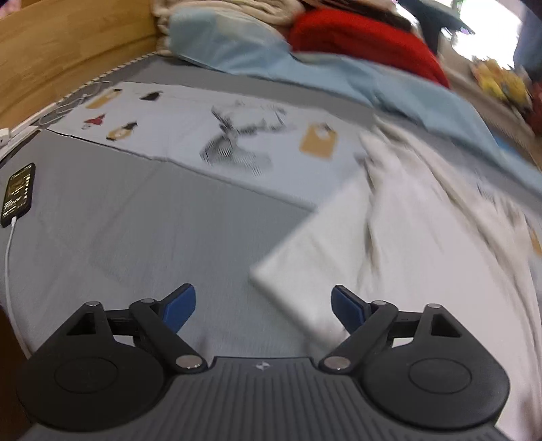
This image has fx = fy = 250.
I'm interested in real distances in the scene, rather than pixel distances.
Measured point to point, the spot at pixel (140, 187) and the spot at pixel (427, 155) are 52.3 cm apart.
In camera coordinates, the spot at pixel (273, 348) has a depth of 22.9 cm.
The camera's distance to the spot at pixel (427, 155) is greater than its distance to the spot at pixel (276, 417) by 36.6 cm.
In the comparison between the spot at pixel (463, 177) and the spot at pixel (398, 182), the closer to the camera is the spot at pixel (398, 182).
